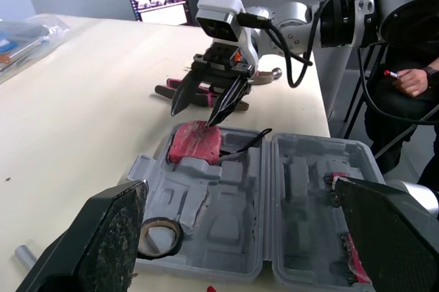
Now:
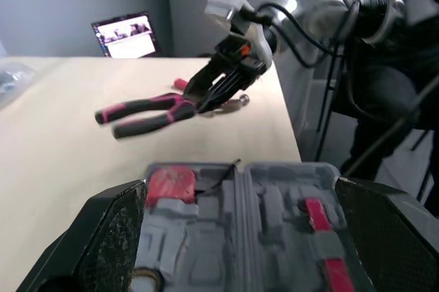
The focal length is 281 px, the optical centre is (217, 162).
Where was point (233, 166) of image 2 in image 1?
[261, 135]
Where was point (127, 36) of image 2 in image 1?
[161, 4]
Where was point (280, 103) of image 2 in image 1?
[313, 82]
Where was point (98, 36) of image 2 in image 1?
[132, 1]
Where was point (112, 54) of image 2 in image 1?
[143, 20]
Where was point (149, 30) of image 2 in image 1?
[183, 0]
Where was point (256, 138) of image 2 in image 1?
[286, 111]
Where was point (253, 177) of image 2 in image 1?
[280, 147]
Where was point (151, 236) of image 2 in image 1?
[173, 192]
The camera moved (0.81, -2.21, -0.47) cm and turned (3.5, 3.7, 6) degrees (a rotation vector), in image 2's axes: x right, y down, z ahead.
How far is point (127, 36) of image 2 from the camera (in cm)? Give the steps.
Same point in image 1: (161, 4)
Lens distortion: small
Without the rotation = (161, 4) rotated by (-3.5, -3.7, -6) degrees = (129, 31)
Shift in y = 31 - 36 = -5 px, too small to triangulate
Depth by eye ≈ 99.4 cm
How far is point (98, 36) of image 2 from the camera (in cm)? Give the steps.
Same point in image 1: (132, 1)
Lens distortion: small
Without the rotation = (132, 1) rotated by (-3.5, -3.7, -6) degrees = (99, 30)
Shift in y = 30 - 36 = -6 px, too small to triangulate
Depth by eye ≈ 92.4 cm
